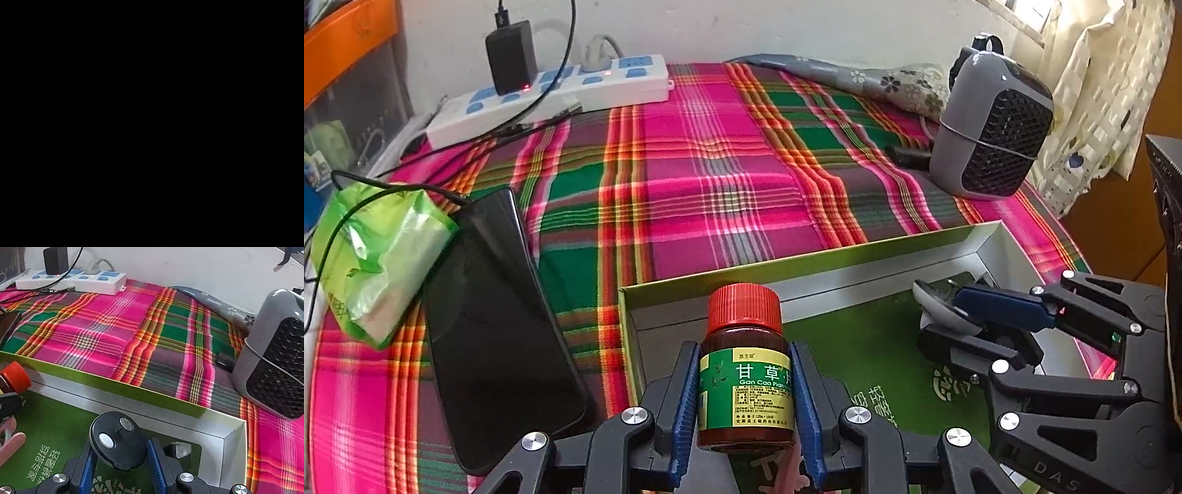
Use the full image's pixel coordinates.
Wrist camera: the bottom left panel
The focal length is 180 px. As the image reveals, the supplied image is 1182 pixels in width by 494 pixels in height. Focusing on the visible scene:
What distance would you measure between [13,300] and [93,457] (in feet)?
1.228

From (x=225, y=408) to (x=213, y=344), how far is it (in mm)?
111

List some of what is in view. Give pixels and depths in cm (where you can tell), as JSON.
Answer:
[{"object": "pale cap", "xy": [180, 450], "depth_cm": 11.2}, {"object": "grey fan heater", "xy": [292, 360]}]

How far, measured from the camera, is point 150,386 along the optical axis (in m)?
0.182

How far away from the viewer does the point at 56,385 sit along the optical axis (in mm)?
150

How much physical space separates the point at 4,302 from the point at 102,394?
0.329m

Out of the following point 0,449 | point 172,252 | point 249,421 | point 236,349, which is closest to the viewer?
point 0,449

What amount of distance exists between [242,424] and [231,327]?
229 millimetres

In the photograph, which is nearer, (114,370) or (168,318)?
(114,370)

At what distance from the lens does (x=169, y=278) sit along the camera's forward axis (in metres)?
0.384

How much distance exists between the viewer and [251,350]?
161 millimetres

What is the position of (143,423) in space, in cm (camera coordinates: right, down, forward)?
(-0.7, 4.4, 15.0)

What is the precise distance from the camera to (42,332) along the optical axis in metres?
0.210

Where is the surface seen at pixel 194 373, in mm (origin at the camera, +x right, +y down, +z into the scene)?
(47, 2, 198)

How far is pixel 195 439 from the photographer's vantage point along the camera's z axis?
0.148 meters

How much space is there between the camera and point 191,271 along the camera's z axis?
360 mm

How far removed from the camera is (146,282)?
1.321ft

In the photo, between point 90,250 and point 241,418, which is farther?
point 90,250
